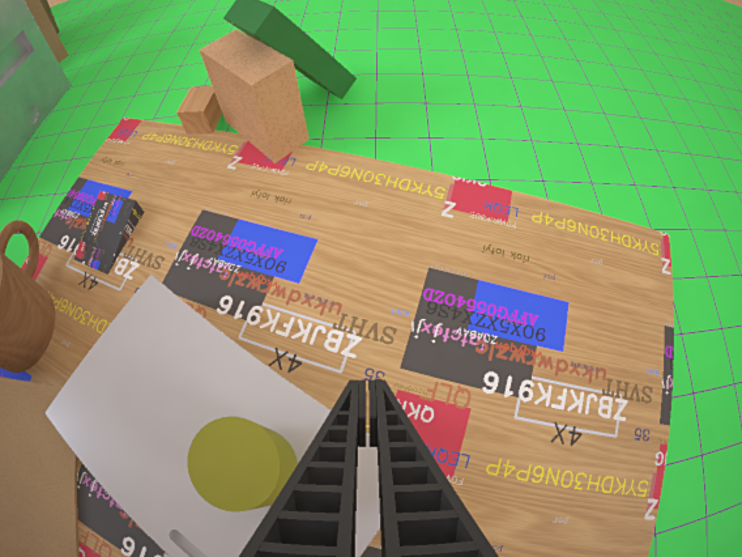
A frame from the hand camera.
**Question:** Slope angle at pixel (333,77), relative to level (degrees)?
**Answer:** 90 degrees.

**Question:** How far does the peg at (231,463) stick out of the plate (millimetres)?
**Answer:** 37 mm.

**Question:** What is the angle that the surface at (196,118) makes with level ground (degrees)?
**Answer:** 88 degrees.

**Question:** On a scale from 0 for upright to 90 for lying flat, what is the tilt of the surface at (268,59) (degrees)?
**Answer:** 90 degrees.

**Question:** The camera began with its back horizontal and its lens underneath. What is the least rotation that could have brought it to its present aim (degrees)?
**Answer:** 26 degrees.

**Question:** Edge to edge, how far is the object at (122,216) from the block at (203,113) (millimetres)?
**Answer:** 89 mm.

